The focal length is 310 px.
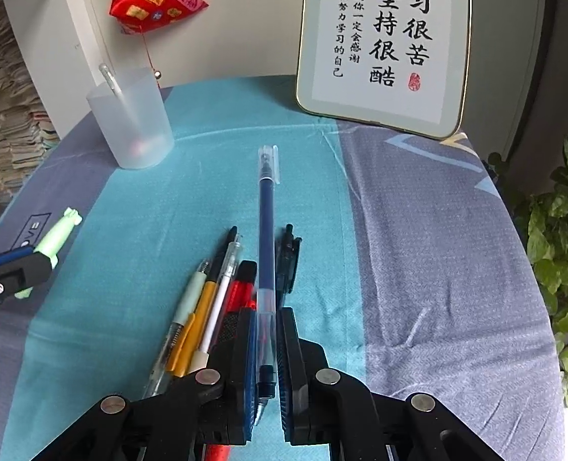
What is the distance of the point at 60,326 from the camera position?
186mm

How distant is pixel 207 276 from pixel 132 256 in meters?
0.076

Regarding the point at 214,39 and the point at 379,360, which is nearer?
the point at 379,360

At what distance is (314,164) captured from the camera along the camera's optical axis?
0.287 m

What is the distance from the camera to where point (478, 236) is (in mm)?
217

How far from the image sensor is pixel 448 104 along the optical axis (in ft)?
0.929

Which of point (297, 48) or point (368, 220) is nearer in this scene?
point (368, 220)

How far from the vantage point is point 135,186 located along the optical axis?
29.1 cm

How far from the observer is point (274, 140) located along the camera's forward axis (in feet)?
1.044

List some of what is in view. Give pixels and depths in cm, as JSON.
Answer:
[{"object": "blue capped pen", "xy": [267, 215], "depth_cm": 15.8}]

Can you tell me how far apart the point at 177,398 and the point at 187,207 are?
0.710 ft

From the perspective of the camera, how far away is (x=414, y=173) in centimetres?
27.2

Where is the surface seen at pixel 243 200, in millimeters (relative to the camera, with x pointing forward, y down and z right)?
(263, -26, -35)

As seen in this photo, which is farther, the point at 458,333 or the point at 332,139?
the point at 332,139

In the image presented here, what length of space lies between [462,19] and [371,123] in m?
0.172

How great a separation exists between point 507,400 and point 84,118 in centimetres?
65.8

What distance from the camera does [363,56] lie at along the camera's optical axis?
0.300 metres

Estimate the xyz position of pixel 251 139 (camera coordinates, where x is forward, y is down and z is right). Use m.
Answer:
(0.323, -0.098, -0.034)
